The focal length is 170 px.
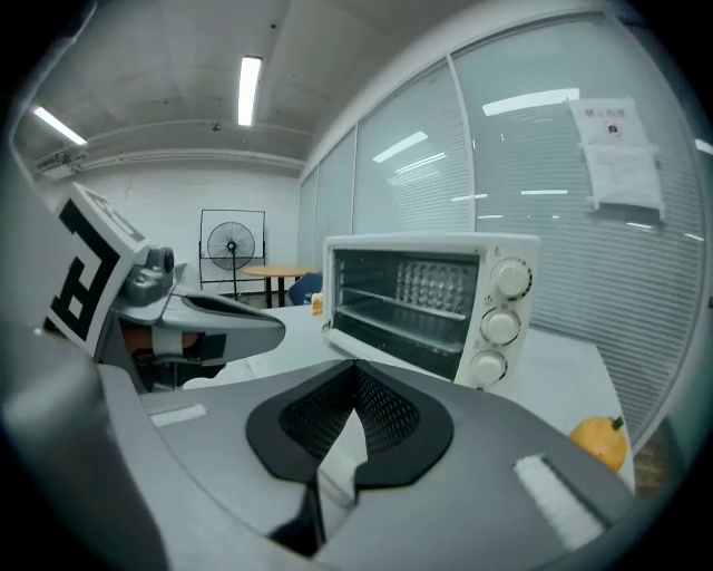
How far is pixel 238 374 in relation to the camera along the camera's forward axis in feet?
0.901

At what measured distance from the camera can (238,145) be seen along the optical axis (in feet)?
7.893

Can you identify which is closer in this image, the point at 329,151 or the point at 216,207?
the point at 329,151

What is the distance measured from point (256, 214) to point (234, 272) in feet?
3.861

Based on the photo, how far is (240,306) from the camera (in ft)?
0.442

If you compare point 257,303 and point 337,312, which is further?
point 257,303

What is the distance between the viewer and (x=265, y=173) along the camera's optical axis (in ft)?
9.525

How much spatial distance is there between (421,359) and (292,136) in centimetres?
409.5

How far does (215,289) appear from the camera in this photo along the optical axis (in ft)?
8.457

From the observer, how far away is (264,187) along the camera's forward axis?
2.927 metres

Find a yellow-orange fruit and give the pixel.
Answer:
(603, 441)

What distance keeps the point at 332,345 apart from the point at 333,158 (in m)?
2.246

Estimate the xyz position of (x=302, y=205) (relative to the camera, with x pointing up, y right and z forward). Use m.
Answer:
(1.419, -1.066, 2.994)

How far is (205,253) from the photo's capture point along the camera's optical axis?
235.9cm

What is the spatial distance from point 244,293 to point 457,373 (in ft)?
11.811

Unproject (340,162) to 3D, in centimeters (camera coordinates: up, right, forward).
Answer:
(136.4, -20.5, 171.9)

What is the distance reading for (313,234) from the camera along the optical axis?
8.117 ft

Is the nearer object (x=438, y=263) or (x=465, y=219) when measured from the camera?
(x=438, y=263)
